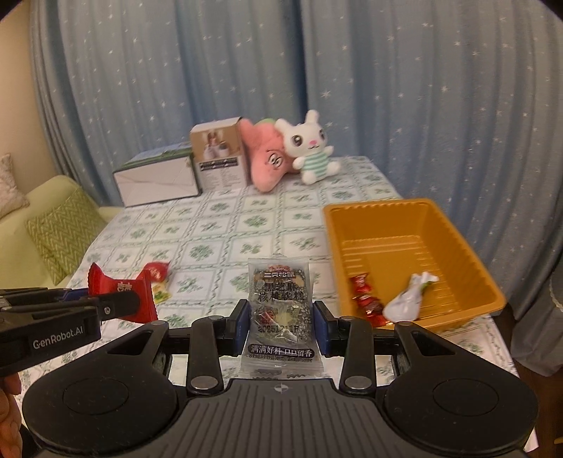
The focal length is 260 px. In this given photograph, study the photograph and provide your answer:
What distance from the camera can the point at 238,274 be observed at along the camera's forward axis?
441 millimetres

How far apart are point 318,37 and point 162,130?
2.390ft

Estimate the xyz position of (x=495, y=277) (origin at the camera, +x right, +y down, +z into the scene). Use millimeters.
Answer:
(1019, 159, 935)

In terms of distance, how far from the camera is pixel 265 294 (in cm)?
14.3

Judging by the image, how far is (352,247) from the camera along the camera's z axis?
0.460 meters

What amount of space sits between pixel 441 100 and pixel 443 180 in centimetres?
29.2

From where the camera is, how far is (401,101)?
719mm

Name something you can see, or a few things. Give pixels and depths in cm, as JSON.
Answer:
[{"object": "green cushion", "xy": [60, 229], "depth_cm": 97.2}, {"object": "orange tray", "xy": [352, 215], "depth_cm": 45.5}, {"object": "white wrapped snack", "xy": [408, 296], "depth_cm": 31.9}]

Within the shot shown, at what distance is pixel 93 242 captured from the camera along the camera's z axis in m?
0.590

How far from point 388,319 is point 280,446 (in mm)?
309

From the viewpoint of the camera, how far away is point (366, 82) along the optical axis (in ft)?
2.334

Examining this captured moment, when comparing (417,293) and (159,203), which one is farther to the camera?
(159,203)

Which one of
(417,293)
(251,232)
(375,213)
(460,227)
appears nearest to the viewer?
(417,293)

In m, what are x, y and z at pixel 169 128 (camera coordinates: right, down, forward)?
(-0.460, -0.482, 0.955)

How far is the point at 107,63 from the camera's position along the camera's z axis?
2.685ft

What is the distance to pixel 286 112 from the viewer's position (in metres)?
0.776

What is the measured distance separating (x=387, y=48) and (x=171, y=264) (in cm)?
88.0

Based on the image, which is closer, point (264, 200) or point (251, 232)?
point (251, 232)
